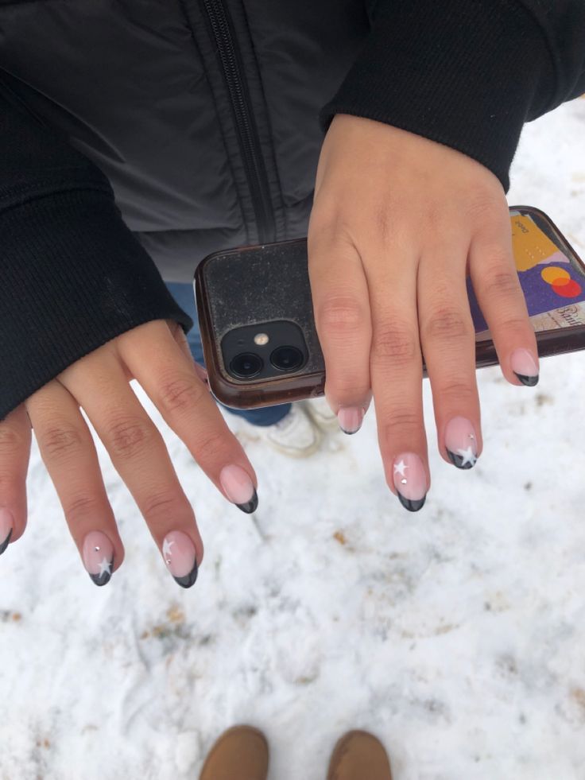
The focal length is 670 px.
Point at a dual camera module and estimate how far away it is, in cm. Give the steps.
Pixel: (264, 350)
Edges: (222, 356), (305, 343)
Size in pixels = √((305 - 222)² + (356 - 343)²) = 84 px
Actual size ≈ 2.9 cm
Depth = focal length · actual size / size in pixels = 670 · 2.9 / 84 = 23.1 cm
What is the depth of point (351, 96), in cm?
20.3
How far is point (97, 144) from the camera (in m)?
0.246
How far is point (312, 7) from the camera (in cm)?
21.9
